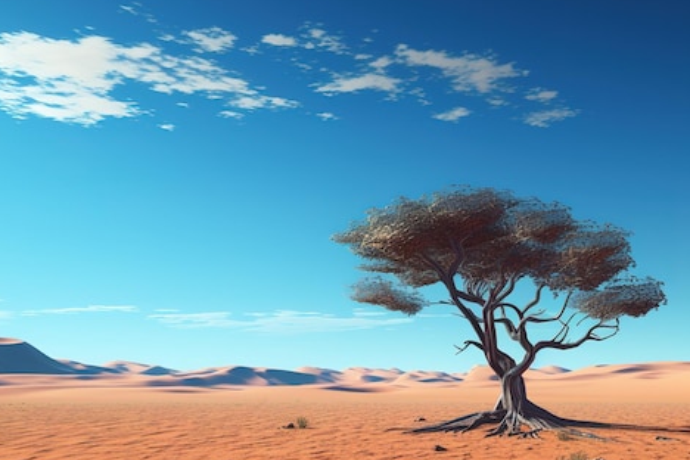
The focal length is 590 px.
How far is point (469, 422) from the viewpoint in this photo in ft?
62.8

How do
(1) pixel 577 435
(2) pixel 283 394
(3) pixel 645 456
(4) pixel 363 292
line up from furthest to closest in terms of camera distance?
1. (2) pixel 283 394
2. (4) pixel 363 292
3. (1) pixel 577 435
4. (3) pixel 645 456

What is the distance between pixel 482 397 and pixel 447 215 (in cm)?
4608

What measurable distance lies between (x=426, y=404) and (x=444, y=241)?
2813 centimetres

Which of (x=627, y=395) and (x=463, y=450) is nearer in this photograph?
(x=463, y=450)

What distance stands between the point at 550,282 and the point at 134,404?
3478 centimetres

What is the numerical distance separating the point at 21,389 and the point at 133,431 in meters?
61.2

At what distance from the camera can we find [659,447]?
45.4 feet

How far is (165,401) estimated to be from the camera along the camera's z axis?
51.7 meters

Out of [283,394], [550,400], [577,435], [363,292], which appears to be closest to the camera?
[577,435]

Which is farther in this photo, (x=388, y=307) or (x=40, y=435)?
(x=388, y=307)

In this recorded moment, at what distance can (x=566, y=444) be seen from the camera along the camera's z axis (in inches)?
575

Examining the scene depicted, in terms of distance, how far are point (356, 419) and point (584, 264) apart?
39.6 feet

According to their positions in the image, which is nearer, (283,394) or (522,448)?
(522,448)

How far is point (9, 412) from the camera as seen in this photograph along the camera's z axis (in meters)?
32.7

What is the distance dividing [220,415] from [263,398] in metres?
28.9

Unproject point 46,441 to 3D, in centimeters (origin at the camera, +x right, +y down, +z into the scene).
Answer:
(-829, 592, 1714)

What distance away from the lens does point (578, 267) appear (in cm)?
1973

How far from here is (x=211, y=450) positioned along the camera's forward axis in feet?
47.9

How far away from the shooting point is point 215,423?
23909mm

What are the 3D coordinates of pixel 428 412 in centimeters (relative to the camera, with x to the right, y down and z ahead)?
(475, 1033, 3315)

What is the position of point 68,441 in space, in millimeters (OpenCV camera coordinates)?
(-7683, 5928, 17112)

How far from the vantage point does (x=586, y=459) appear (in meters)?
11.3
